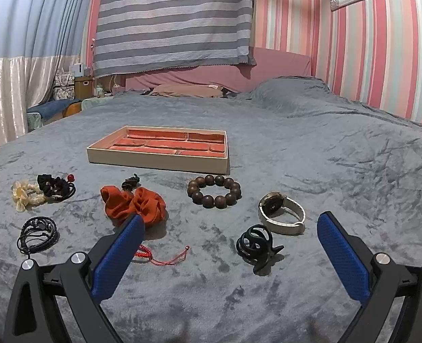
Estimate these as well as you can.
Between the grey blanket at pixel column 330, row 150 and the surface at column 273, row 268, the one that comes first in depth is the surface at column 273, row 268.
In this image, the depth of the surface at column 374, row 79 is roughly 99.8 centimeters.
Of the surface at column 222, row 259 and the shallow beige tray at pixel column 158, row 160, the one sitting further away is the shallow beige tray at pixel column 158, row 160.
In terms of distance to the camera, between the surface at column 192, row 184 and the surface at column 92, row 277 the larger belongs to the surface at column 192, row 184.
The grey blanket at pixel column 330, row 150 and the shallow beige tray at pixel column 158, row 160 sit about 44.6 centimeters from each other.
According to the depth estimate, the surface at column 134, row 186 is 36.3 centimeters from the camera.
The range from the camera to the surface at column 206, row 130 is 63.6 centimeters.
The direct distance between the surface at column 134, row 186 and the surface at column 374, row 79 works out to 154.0 centimeters.
